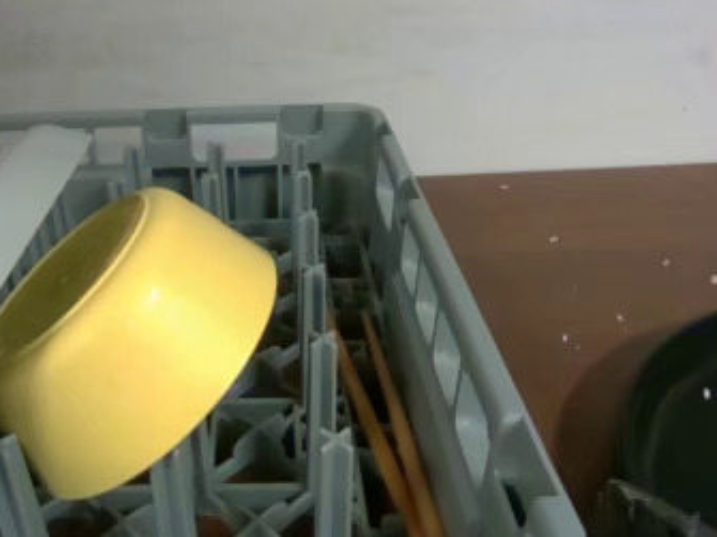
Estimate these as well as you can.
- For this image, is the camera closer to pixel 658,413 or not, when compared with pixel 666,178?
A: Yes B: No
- A
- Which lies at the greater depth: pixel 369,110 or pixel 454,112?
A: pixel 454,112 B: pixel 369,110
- A
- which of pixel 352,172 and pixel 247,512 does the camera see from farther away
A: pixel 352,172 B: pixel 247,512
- A
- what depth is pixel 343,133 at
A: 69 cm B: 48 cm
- B
